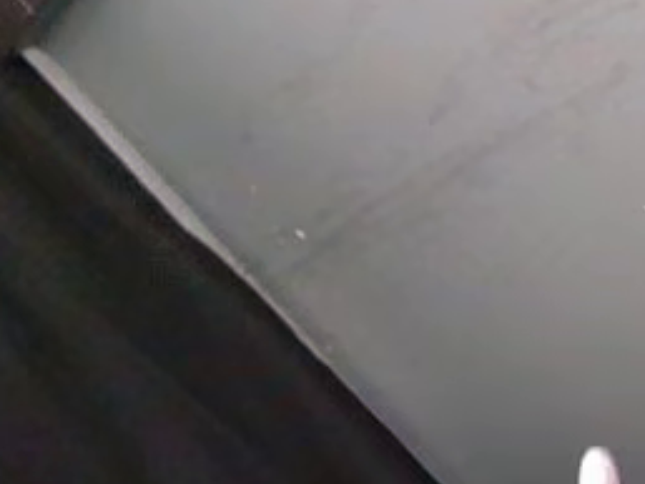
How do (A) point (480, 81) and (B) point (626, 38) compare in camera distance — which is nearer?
(B) point (626, 38)

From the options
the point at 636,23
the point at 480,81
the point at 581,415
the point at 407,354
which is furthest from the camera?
the point at 407,354

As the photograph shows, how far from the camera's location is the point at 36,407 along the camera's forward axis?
3.225ft

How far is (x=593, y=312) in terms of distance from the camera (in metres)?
0.82

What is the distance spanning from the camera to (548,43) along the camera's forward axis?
27.87 inches

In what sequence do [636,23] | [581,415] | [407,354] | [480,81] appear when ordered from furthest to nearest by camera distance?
1. [407,354]
2. [581,415]
3. [480,81]
4. [636,23]

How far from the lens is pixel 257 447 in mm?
1028

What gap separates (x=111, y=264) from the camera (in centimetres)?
100.2

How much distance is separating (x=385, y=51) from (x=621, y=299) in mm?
281

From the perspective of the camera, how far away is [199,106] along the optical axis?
94.0 centimetres

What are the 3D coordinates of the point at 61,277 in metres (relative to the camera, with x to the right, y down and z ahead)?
(-0.241, 0.033, 0.996)

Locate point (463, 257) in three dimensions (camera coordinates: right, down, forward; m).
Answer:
(0.125, 0.013, 0.867)

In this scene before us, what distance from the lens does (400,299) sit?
3.076ft

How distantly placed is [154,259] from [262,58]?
246mm

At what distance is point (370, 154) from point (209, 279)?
23.6 cm

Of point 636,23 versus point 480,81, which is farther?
point 480,81

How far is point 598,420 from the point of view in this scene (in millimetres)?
887

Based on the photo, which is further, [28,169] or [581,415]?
[28,169]

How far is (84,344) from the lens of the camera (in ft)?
3.27

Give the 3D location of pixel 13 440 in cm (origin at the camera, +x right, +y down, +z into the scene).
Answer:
(-27.9, 18.3, 97.5)

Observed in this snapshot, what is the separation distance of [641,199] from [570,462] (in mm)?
322

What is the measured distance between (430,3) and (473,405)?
413 mm

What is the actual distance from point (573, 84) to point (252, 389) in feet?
1.55
